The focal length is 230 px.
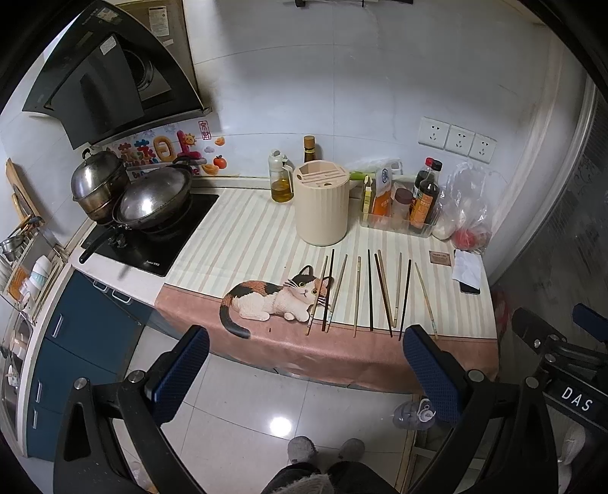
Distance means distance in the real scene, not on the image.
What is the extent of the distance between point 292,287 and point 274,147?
0.472 metres

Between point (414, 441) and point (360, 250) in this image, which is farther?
point (414, 441)

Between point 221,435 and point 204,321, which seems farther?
point 221,435

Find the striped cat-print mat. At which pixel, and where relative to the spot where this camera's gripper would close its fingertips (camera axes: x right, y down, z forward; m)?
(243,236), offset (-0.197, -0.099, 0.577)

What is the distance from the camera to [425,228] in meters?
0.654

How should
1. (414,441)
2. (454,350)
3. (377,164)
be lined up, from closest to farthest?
(454,350), (377,164), (414,441)

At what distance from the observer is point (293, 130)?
2.156 feet

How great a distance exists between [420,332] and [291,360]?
1.641 ft

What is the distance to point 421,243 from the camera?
663mm

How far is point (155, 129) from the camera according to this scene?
0.696 metres

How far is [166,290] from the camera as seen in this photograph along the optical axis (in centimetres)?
58.1

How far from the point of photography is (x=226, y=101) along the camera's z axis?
0.599 meters

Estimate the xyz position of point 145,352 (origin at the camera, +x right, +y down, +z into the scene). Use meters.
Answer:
(-1.041, 0.620, 1.142)

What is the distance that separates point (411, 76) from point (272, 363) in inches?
34.36

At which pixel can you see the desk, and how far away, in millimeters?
[190,300], 563 millimeters

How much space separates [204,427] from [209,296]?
92.0cm

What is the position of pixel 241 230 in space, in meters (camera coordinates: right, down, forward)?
(-0.211, -0.084, 0.723)

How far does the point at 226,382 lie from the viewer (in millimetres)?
1080

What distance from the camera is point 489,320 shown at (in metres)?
0.485
